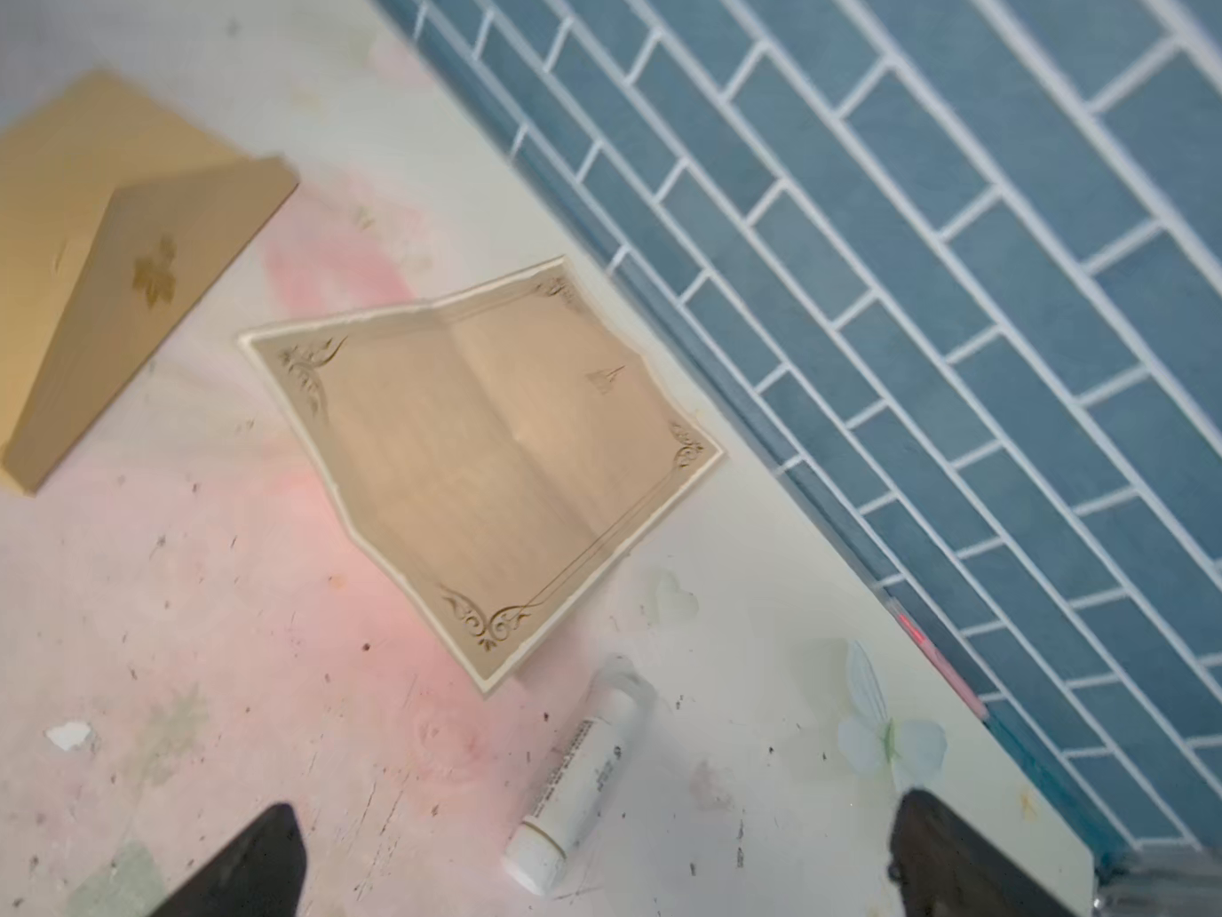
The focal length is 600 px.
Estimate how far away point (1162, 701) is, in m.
0.419
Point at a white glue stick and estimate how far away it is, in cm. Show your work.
Location: (560, 817)
Opposite edges: (524, 886), (634, 672)
Size in pixels = sqrt((634 - 524)**2 + (886 - 672)**2) = 241 px
Real size ~ 11.6 cm
Distance from the camera = focal length * real size / size in pixels = 600 * 11.6 / 241 = 28.9 cm
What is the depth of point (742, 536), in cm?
43.2
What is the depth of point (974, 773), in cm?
44.9
